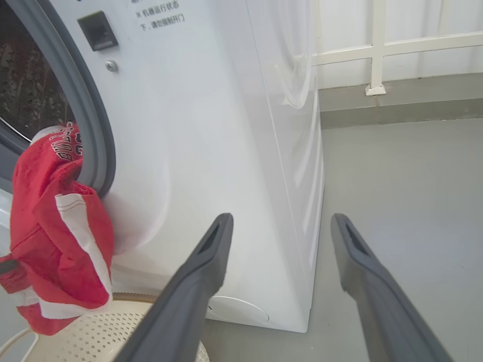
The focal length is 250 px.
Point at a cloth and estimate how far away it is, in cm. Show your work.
Location: (58, 283)
Edge pixels: (21, 156), (77, 317)
Size in the image = sqrt((77 - 21)**2 + (317 - 156)**2) = 170 px
Real size ~ 20.3 cm
Depth = focal length * real size / size in the image = 250 * 20.3 / 170 = 29.9 cm
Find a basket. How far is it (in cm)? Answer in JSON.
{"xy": [89, 342], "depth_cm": 41.6}
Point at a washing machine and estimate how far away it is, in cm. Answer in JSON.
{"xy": [179, 77], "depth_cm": 14.8}
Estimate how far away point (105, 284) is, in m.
0.28
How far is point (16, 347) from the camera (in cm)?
33.5
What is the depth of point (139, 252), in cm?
30.7
